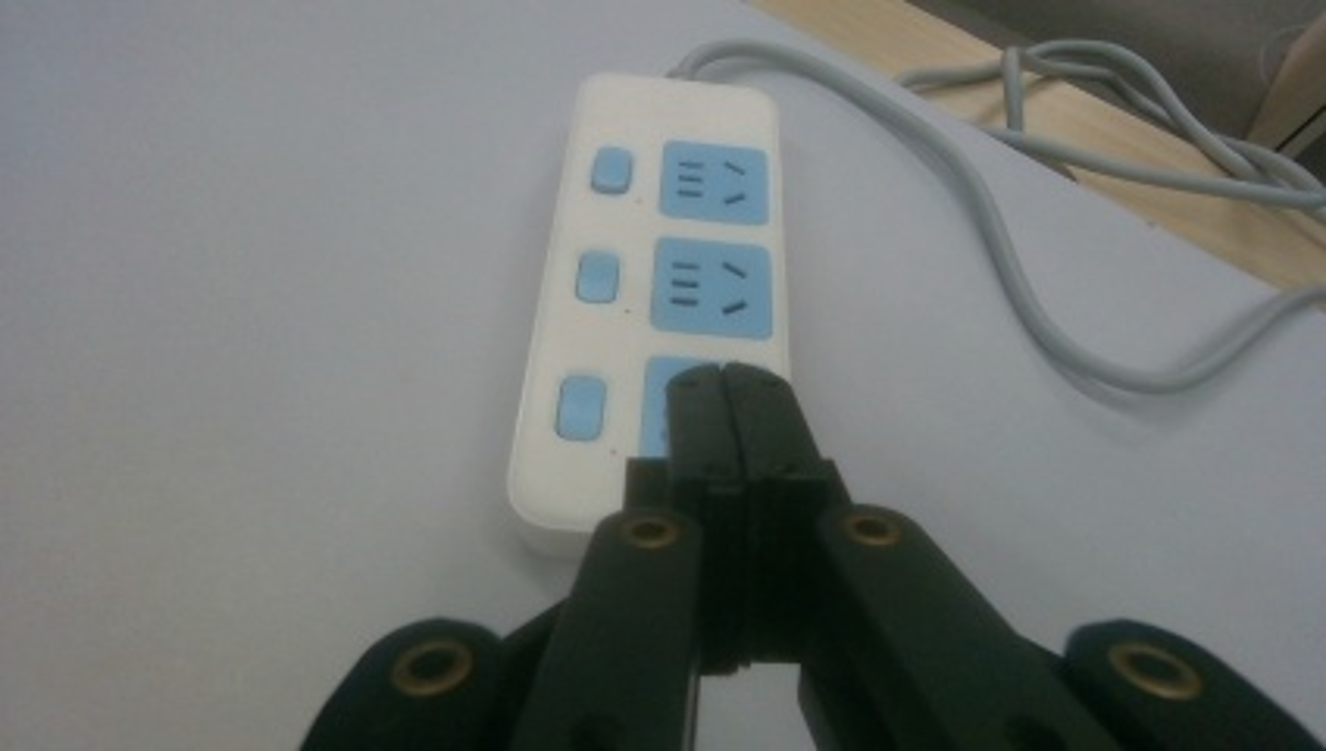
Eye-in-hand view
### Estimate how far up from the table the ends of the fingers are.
8.7 cm

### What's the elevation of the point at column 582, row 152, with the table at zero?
2.9 cm

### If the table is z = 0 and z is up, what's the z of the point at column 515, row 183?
0.0 cm

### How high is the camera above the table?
18.7 cm

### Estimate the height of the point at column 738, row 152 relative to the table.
3.0 cm

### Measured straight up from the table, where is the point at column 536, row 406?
2.9 cm

